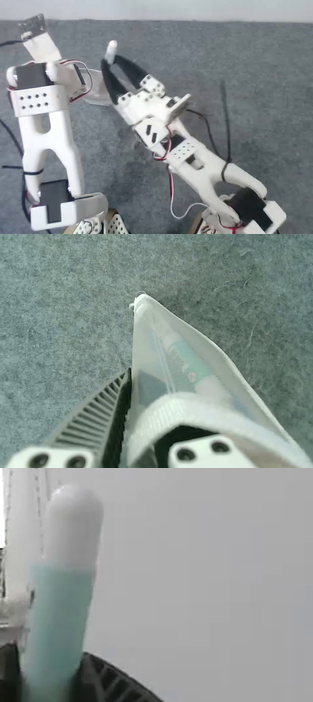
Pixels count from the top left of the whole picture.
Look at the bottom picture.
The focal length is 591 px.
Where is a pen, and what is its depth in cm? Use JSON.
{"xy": [49, 622], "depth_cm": 12.1}
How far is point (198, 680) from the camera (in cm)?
49.6
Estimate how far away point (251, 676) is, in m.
0.459
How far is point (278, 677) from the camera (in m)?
0.443
